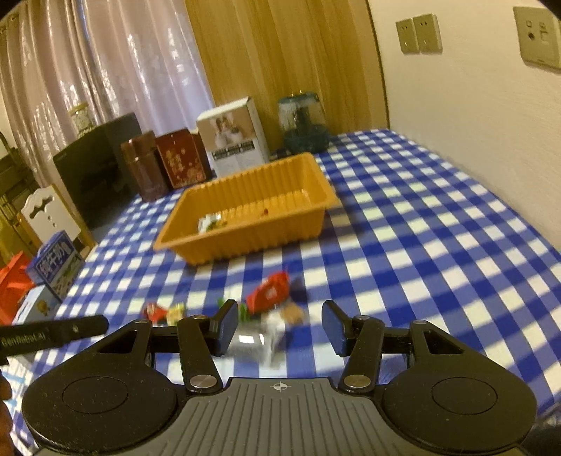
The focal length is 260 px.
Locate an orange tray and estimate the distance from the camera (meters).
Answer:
(245, 242), 0.383 meters

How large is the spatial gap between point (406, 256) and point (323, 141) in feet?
1.465

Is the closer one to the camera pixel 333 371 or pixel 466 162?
pixel 333 371

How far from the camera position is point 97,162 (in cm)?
78.1

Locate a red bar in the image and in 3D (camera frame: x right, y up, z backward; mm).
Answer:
(268,293), at (-14, -57, -291)

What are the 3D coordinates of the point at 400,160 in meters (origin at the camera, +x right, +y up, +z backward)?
(0.274, 0.187, -0.537)

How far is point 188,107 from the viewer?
1.399 m

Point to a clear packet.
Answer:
(261,337)

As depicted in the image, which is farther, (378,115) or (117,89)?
(117,89)

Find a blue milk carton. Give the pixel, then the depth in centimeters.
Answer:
(58, 265), 72.6 centimeters

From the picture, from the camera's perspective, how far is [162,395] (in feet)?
0.160

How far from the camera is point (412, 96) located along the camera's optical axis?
541 millimetres

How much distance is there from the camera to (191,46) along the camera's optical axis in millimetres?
1142

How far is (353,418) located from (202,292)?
13.38 inches

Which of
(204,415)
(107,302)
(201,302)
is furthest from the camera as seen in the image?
(107,302)

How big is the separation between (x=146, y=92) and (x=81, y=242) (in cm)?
103.6

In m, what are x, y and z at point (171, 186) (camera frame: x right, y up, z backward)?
(-0.329, 0.169, -0.727)

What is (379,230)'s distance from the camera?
1.203 feet

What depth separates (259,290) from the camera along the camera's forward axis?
0.949 feet

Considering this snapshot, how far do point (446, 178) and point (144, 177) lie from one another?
75.5 cm

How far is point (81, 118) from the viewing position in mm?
742
